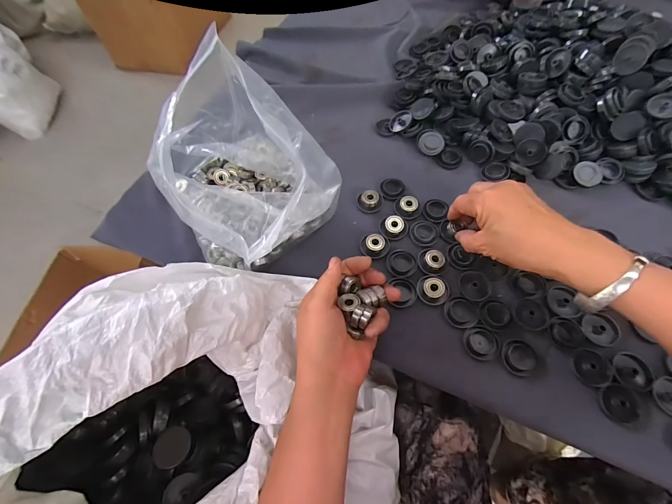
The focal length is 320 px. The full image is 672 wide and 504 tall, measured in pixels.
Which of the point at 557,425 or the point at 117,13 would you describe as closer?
the point at 557,425

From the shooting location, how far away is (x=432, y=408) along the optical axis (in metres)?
0.350

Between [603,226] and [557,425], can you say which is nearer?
[557,425]

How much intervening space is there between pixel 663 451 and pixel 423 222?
0.957ft

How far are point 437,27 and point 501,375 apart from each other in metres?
0.610

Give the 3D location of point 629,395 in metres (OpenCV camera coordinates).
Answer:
(0.263, 0.129, 0.289)

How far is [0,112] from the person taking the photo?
1.278 m

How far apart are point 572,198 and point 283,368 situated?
39.2 centimetres

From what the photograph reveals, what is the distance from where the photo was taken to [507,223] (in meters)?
0.280

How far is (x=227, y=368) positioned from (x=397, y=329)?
0.175 meters

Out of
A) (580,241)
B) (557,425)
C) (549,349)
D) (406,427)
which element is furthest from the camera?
(406,427)

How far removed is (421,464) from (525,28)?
0.594m

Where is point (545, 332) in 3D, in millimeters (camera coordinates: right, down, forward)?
(208, 80, 321)

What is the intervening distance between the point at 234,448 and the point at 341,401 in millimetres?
125

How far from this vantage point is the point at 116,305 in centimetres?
23.9

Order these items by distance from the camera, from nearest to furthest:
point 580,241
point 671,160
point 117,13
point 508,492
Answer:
point 580,241
point 671,160
point 508,492
point 117,13

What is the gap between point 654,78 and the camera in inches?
16.00

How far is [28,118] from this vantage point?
4.412 feet

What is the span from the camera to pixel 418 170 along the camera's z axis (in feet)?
1.423

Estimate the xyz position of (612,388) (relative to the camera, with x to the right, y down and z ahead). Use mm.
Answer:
(253, 125, 296)

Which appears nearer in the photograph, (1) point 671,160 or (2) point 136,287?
(2) point 136,287

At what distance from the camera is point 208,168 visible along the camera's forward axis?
0.441 m

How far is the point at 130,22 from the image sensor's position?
1449 mm
